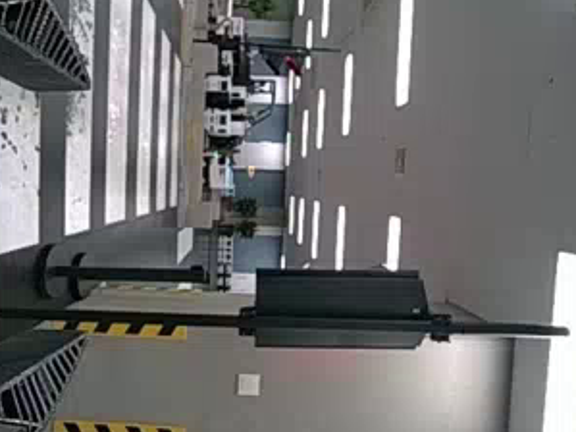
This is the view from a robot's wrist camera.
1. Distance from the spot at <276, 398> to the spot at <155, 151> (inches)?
approx. 132.3 inches
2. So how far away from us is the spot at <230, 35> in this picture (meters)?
approx. 8.745 meters
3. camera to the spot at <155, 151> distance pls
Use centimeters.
approx. 482.6 centimeters
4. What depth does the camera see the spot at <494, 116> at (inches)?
approx. 114.3 inches
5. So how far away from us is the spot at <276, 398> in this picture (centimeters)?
approx. 246.2 centimeters
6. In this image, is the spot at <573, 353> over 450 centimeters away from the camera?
no
